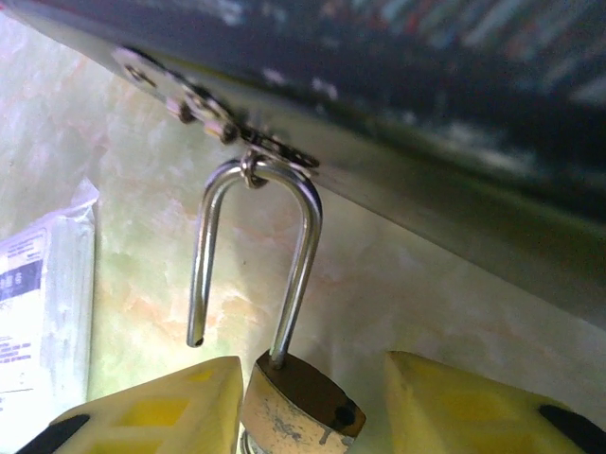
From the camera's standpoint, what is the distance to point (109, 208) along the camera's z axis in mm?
189

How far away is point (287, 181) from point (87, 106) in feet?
0.713

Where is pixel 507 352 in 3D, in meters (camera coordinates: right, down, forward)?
(0.049, 0.030, 0.089)

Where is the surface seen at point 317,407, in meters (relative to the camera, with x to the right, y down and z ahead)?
(0.003, 0.043, 0.087)

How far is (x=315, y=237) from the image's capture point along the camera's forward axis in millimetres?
72

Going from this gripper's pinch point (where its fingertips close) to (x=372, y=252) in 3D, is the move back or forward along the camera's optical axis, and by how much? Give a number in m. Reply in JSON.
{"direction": "forward", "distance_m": 0.019}

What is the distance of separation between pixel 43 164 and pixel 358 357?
0.243 m

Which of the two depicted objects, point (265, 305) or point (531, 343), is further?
point (265, 305)

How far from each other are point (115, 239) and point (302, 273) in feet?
0.451

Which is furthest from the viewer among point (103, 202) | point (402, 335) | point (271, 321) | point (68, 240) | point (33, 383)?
point (103, 202)

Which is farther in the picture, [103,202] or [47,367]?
[103,202]

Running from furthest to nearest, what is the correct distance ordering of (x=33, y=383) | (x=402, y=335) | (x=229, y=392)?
1. (x=33, y=383)
2. (x=402, y=335)
3. (x=229, y=392)

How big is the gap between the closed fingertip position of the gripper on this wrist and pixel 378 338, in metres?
0.023

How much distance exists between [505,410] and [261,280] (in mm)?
84

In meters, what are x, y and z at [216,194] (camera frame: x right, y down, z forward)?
(-0.017, -0.006, 0.069)

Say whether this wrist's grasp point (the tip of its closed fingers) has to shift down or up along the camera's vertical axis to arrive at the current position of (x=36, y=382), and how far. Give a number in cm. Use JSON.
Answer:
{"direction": "down", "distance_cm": 2.7}

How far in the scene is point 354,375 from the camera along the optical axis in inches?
4.17

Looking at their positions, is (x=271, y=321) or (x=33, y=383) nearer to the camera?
(x=271, y=321)

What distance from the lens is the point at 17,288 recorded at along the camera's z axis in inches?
6.58

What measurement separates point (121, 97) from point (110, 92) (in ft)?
0.049

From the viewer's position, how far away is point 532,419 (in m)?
0.059

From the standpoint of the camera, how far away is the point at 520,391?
69 mm

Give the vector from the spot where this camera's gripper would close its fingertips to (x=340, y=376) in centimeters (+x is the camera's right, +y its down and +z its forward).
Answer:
(0.8, 0.7, 1.5)

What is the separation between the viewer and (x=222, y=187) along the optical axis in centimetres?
6.8

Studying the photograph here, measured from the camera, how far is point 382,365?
10.3 centimetres

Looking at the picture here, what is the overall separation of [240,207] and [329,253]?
43 mm

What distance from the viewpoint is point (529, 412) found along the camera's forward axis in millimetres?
61
